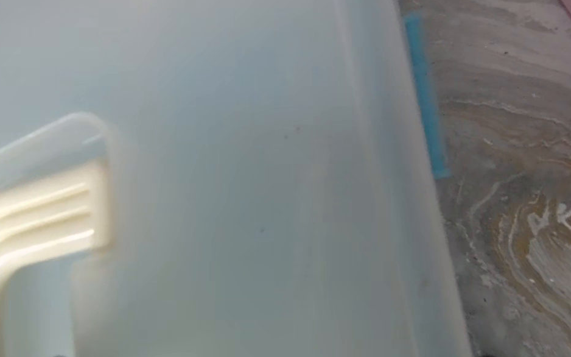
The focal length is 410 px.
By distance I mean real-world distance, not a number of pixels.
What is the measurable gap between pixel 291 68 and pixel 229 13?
2.0cm

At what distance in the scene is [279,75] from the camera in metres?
0.092

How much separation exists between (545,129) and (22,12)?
198 mm

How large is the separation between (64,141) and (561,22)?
20.0 centimetres

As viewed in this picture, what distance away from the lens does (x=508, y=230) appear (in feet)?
0.597

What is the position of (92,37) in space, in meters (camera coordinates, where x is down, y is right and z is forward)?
(-0.033, -0.048, 0.100)

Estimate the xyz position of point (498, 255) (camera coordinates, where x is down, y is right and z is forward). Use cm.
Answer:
(3.1, 9.3, 18.3)

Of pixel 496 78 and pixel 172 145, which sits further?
pixel 496 78

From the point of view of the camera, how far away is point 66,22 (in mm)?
101

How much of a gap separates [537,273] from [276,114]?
0.491ft

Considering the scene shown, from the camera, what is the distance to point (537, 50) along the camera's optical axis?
0.181 m

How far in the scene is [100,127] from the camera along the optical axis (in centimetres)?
9.7

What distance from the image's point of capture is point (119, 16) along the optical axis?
0.325 ft

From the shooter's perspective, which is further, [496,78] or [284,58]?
[496,78]

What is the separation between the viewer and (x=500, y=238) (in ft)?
0.599

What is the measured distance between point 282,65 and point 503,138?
13.4 centimetres

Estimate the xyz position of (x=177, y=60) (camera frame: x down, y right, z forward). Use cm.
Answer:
(-2.7, -2.6, 9.7)

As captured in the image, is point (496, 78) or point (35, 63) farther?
point (496, 78)

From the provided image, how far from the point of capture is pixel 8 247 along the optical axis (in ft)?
0.307

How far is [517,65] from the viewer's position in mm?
182

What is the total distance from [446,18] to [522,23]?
32 mm
